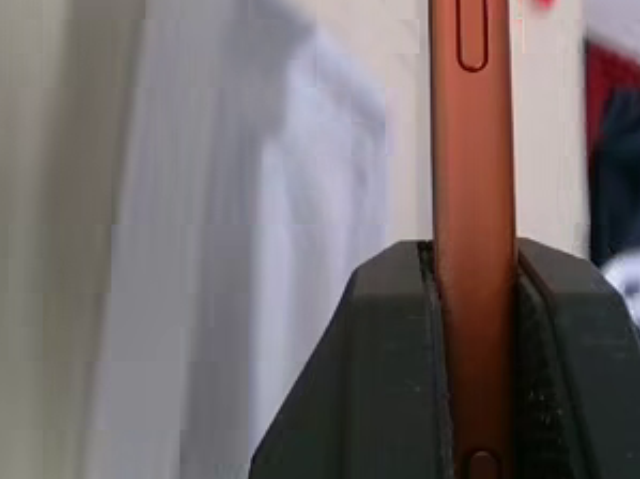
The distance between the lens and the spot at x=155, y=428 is 16 cm.
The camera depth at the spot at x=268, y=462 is 7 cm.
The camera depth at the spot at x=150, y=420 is 16 cm.
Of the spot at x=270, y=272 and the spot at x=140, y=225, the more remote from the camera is the spot at x=270, y=272.
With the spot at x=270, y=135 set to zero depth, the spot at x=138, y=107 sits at -5 cm.
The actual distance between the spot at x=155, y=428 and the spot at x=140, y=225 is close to 4 cm.
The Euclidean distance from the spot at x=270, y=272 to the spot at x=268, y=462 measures 15 cm.
